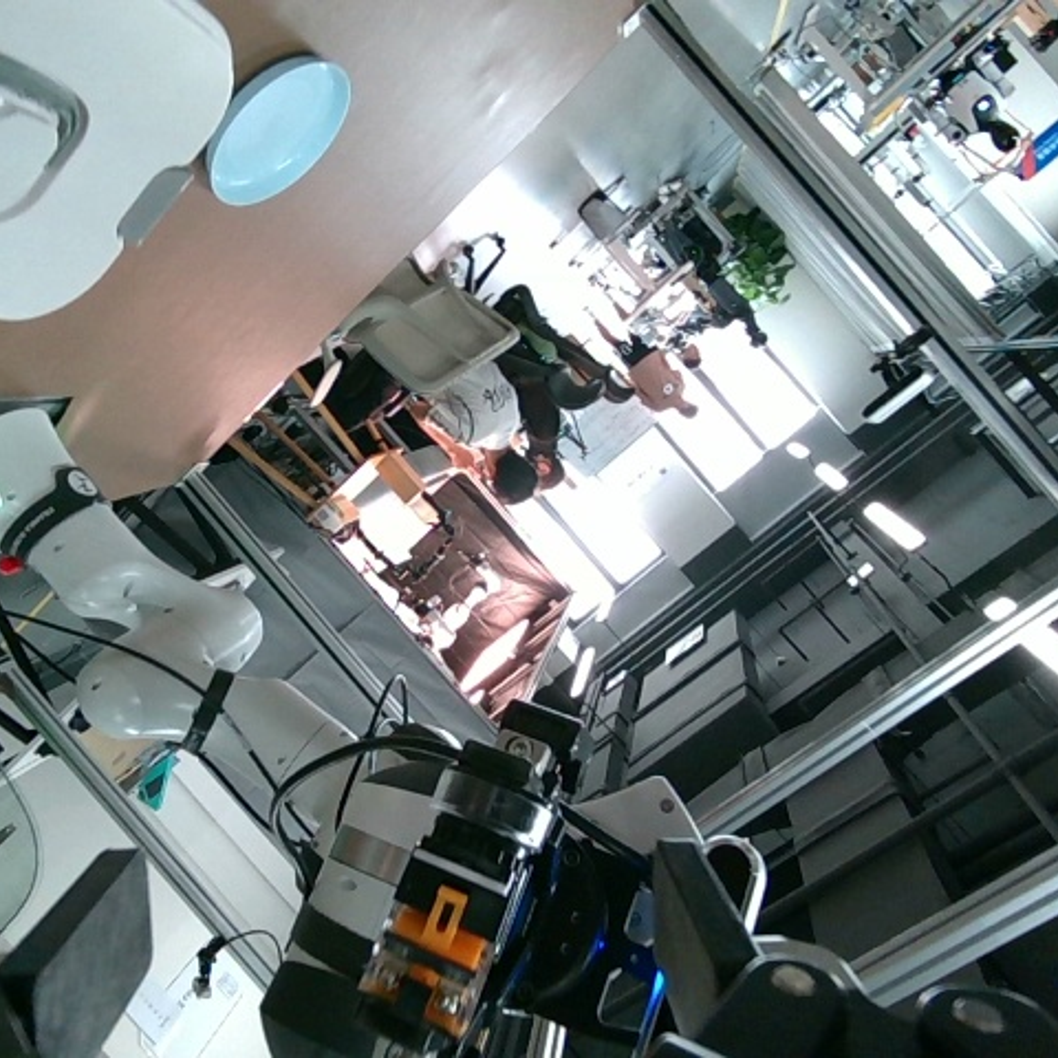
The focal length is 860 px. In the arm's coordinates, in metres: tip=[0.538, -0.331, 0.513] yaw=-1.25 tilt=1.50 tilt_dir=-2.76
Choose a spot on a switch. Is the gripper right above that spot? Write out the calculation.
Switch: pixel (448, 953)
Spot straight below the gripper: left of the image
Gap right in the image ~ -0.028 m (measured in the arm's xy plane; from this camera angle, the point appears right of the landing spot)
Gap up in the image ~ -0.069 m
Image right, in the arm's axes = (cos(yaw), sin(yaw)) = (cos(-1.25), sin(-1.25)) = (0.315, -0.949)
Image up, in the arm's axes = (-sin(yaw), cos(yaw)) = (0.949, 0.315)
Move = gap right * image right + gap up * image up = -0.028 * (0.315, -0.949) + (-0.069) * (0.949, 0.315) = (-0.074, 0.005) m
New position = tip + move = (0.538, -0.331) + (-0.074, 0.005) = (0.464, -0.326) m
Length of the move = sqrt((-0.074)**2 + 0.005**2) = 0.074 m
Lined up (within 0.02 m)? 0.074 >= 0.02, so no
